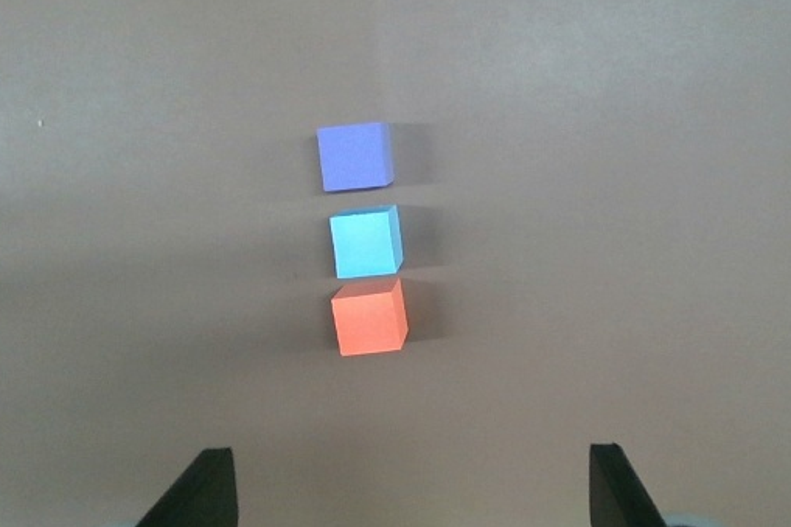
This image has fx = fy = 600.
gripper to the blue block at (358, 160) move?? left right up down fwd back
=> The arm brings its fingertips to the blue block at (358, 160) by translating the gripper 75 mm left, 84 mm up and 423 mm forward.
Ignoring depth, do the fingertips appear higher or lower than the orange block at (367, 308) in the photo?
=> In the photo, the fingertips appear lower than the orange block at (367, 308).
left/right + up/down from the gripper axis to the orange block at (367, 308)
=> The alignment correction needed for the orange block at (367, 308) in the gripper's own frame is 70 mm left and 62 mm down.
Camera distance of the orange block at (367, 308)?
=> Looking through the camera, the orange block at (367, 308) is about 601 mm away.
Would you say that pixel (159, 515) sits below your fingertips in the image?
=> Yes.
